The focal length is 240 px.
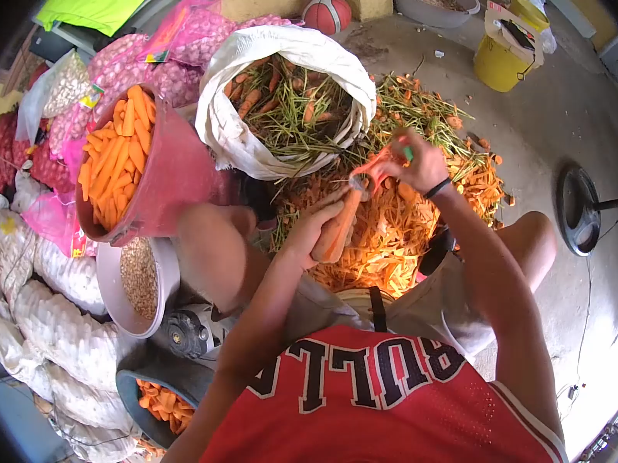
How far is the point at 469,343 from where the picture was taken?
0.300 metres

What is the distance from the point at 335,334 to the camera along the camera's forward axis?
0.335 m

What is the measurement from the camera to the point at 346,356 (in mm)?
308

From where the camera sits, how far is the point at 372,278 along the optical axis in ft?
2.209

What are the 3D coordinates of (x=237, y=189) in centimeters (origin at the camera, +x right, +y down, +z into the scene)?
(-27.5, -16.2, 88.4)

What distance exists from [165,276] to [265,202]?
1.636ft

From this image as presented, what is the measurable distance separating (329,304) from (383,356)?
0.628ft

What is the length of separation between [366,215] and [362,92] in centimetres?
32.2

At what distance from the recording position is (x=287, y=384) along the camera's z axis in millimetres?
249

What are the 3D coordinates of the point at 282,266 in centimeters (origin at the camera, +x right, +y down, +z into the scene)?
(-4.1, 5.5, 36.6)

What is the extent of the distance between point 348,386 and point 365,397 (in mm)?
32

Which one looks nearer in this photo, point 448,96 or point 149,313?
point 448,96

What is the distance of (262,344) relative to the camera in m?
0.334

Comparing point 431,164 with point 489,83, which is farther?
point 489,83

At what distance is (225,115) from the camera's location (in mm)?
575

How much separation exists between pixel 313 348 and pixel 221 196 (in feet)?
1.991

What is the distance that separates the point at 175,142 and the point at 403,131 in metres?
0.507

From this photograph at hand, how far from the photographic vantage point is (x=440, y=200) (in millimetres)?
342

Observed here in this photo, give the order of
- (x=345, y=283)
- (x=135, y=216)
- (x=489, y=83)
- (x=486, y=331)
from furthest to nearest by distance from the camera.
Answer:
(x=489, y=83) > (x=345, y=283) > (x=135, y=216) > (x=486, y=331)

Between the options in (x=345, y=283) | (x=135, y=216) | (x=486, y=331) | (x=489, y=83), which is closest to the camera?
(x=486, y=331)

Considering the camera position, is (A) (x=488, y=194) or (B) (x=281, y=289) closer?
(B) (x=281, y=289)

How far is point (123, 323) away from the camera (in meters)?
0.863

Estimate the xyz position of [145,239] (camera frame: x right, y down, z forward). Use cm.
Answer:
(-82.3, 3.4, 99.4)
